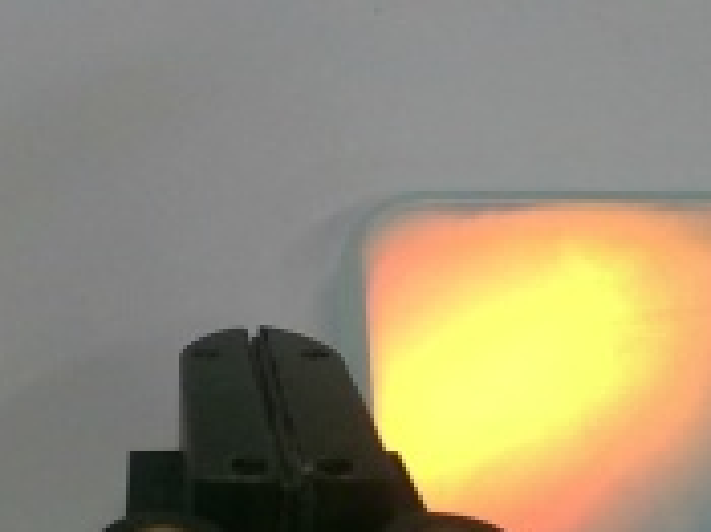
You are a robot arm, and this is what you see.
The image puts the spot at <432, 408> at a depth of 4.9 inches.
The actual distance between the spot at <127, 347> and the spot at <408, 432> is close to 1.6 inches.
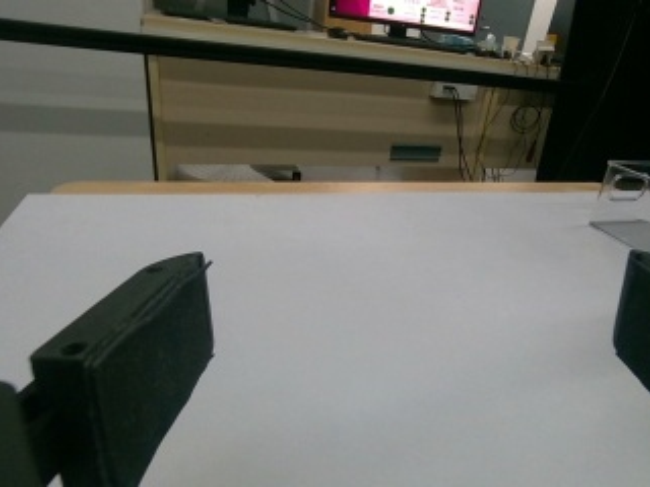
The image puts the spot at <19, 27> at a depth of 37.3 inches.
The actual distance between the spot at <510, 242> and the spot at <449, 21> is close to 65.6 inches.
